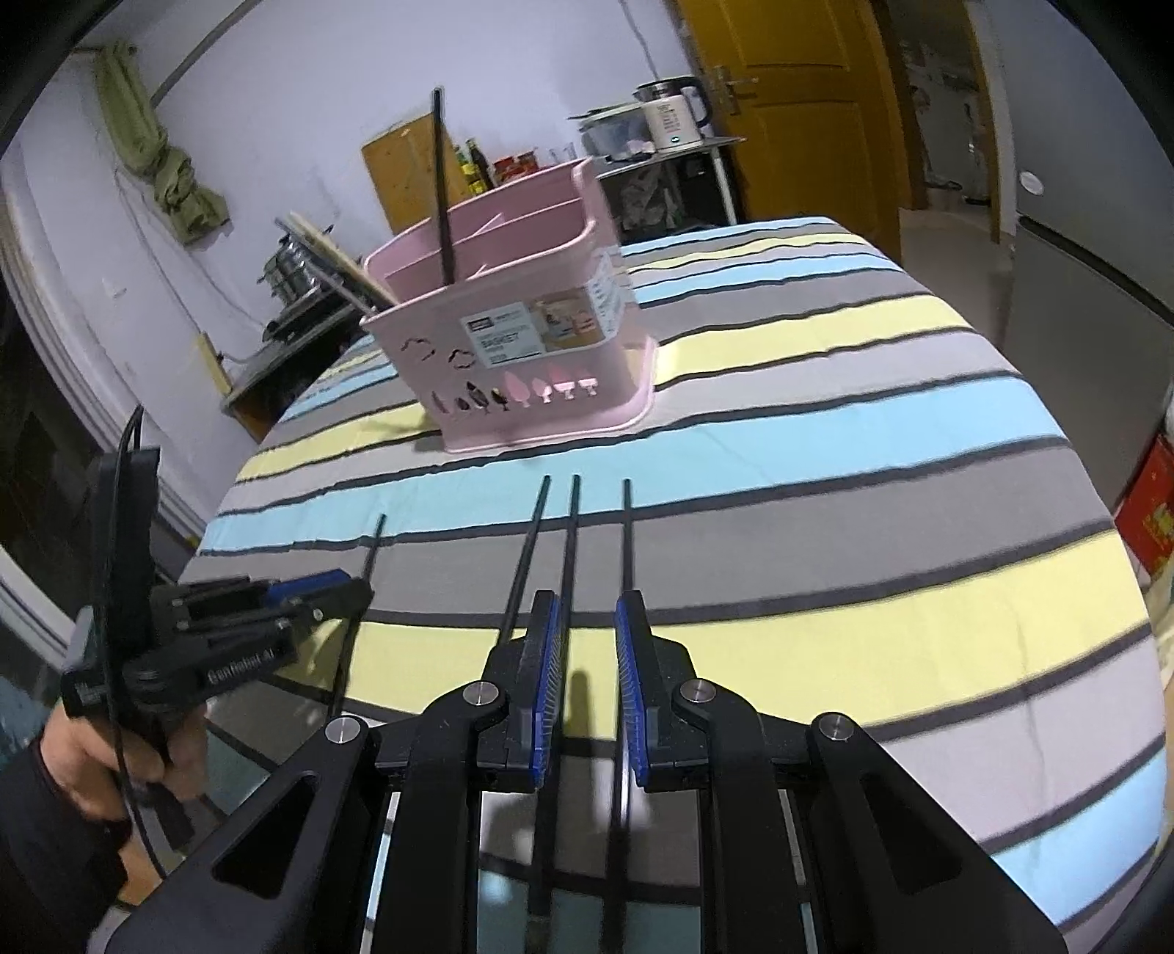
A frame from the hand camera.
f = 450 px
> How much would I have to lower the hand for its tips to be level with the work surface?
I'd estimate 4.2 centimetres.
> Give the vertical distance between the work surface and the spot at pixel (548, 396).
It's 2.0 centimetres up.
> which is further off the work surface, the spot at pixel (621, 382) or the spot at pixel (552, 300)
It's the spot at pixel (552, 300).
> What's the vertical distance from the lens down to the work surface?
The camera is at 15.6 centimetres.
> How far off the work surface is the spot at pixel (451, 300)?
It's 9.5 centimetres up.
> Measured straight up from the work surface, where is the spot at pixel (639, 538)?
It's 0.0 centimetres up.
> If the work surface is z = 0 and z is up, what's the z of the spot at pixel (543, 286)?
Its height is 8.6 centimetres.
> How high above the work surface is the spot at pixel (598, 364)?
It's 3.5 centimetres up.
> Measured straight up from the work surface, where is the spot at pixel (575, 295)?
Its height is 7.7 centimetres.
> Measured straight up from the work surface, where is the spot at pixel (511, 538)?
It's 0.0 centimetres up.
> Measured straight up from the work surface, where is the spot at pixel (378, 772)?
It's 9.3 centimetres up.
